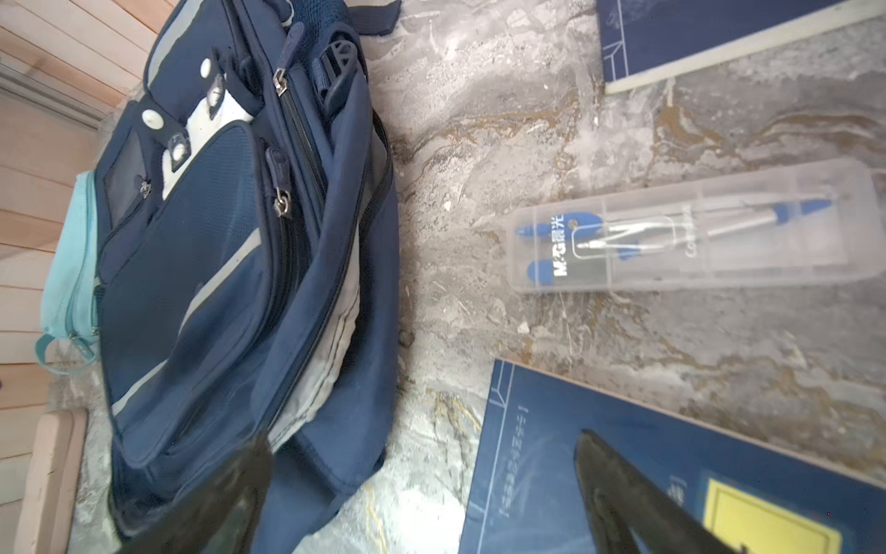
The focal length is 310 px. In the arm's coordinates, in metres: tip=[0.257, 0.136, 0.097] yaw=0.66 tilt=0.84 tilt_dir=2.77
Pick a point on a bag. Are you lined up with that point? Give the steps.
Bag: pixel (247, 195)
Where the gripper would land if lowered straight down: (495, 405)
Error right in the image ~ -0.120 m
Error up in the image ~ 0.111 m
Image right, in the arm's axes = (cos(yaw), sin(yaw)) = (cos(0.66), sin(0.66)) = (0.790, 0.613)
Image up, in the arm's axes = (-sin(yaw), cos(yaw)) = (-0.613, 0.790)
Move = error right * image right + error up * image up = -0.120 * (0.790, 0.613) + 0.111 * (-0.613, 0.790) = (-0.163, 0.014) m
Target = tip + move = (0.257, 0.136) + (-0.163, 0.014) = (0.094, 0.150) m
Distance to move = sqrt((-0.163)**2 + 0.014**2) = 0.164 m
Lined up (within 0.02 m)? 0.164 >= 0.02, so no
